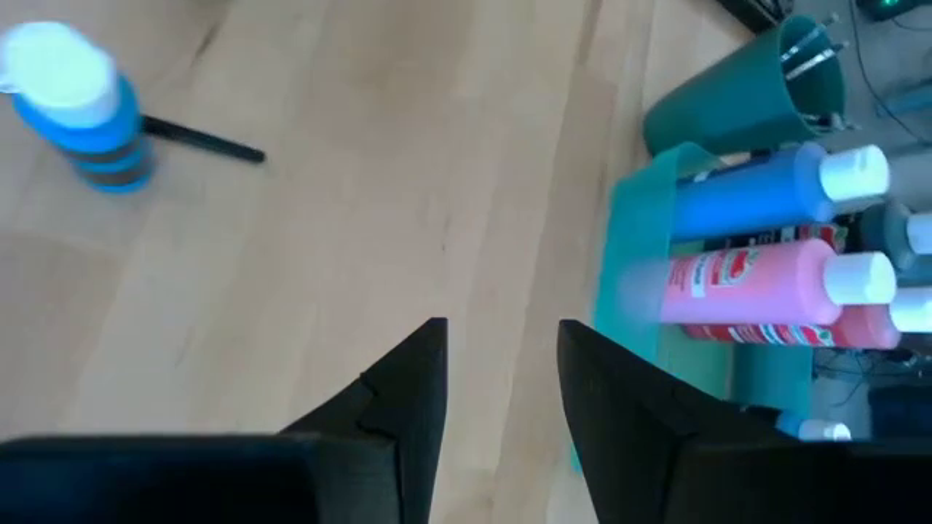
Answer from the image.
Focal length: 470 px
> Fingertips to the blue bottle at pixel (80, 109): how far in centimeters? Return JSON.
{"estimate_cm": 15.2}
